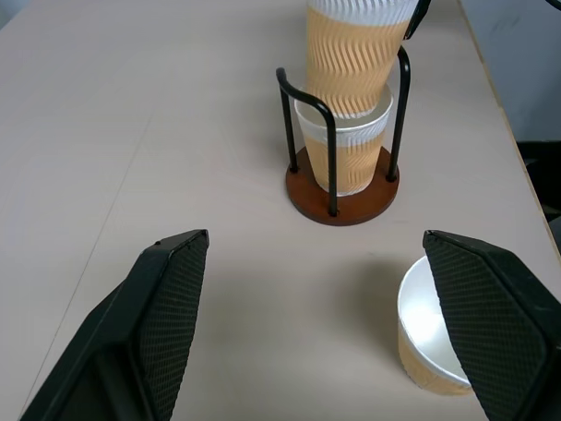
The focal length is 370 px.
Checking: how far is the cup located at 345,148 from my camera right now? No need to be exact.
Approximately 262mm.
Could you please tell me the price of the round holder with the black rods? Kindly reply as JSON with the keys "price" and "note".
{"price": null, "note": "The price can't be determined from the photo."}
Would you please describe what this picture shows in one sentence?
A gripper with two dark, ridged fingers is over a pale tabletop, with one tan and white cup near its right finger and others stacked in a round brown holder with black rods.
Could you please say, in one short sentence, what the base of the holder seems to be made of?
The base seems to be made of reddish-brown wood.
